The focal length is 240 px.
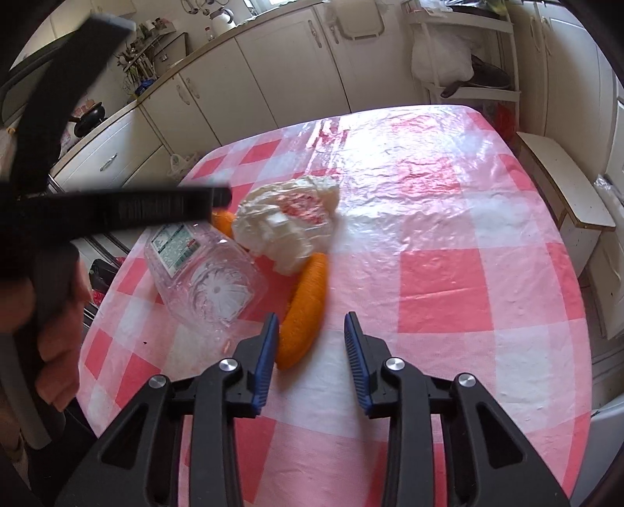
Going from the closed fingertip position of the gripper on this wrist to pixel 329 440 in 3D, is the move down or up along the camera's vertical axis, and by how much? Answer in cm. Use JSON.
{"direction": "down", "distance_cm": 5.0}

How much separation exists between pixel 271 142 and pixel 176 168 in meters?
1.089

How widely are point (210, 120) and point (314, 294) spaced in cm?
130.0

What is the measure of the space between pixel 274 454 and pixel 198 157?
57.74 inches

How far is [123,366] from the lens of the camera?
0.522ft

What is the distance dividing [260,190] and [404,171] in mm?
126

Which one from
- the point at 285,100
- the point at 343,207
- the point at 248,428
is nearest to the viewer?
the point at 248,428

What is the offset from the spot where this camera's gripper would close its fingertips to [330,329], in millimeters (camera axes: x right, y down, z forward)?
(9, 1, 2)

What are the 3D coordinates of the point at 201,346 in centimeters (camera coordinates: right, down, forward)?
(-7.9, 6.0, 15.0)

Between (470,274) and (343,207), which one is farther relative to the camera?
(343,207)

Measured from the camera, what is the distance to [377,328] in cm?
12.2

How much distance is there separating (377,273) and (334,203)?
6.3 centimetres

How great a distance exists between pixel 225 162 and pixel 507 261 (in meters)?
0.387

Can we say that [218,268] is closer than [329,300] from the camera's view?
Yes

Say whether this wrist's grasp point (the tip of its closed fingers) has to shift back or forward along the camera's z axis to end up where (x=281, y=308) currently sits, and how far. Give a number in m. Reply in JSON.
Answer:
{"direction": "forward", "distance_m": 0.021}

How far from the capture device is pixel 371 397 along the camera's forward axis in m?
0.065

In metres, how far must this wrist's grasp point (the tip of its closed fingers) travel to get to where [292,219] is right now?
0.067

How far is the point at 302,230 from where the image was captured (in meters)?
0.146

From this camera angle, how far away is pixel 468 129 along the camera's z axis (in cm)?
20.3

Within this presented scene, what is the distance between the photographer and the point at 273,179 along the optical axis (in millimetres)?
255

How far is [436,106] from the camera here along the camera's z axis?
25.6 centimetres

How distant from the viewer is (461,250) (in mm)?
130

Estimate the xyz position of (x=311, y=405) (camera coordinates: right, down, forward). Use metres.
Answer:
(0.000, 0.073, 0.107)

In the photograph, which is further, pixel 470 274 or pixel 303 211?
pixel 303 211

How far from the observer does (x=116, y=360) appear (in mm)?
167

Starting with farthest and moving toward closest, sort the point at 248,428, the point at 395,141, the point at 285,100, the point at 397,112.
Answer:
the point at 285,100, the point at 397,112, the point at 395,141, the point at 248,428

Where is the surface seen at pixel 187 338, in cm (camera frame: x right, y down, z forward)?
(-9.6, 5.9, 15.9)
